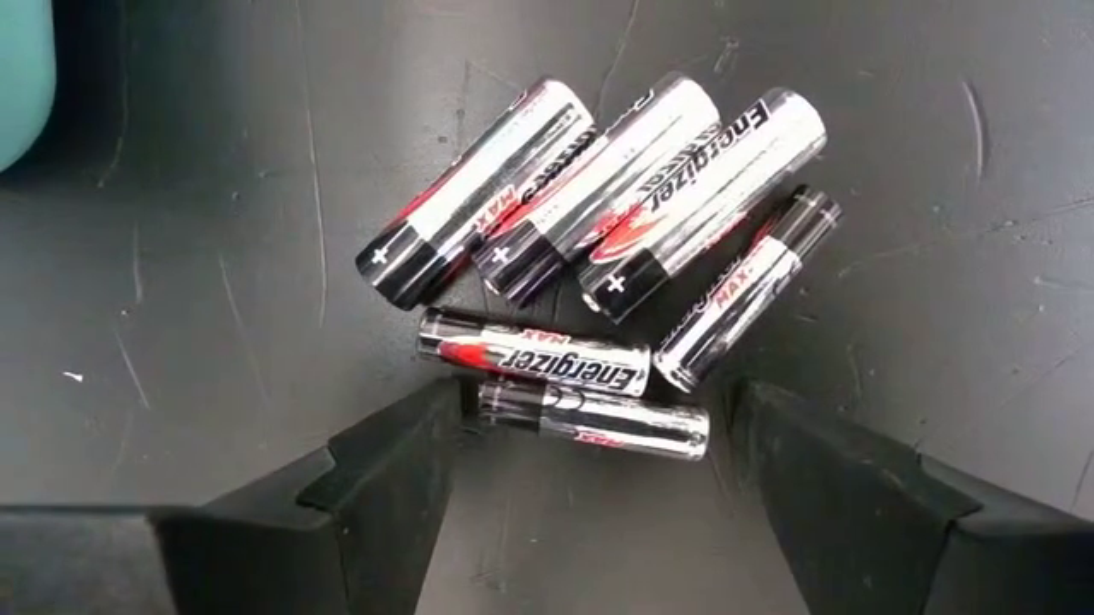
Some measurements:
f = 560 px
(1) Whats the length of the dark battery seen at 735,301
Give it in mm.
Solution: about 45 millimeters
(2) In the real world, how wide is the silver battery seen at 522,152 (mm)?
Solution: about 14 millimeters
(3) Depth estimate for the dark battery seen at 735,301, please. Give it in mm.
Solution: about 103 millimeters
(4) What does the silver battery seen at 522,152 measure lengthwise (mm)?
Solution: about 50 millimeters
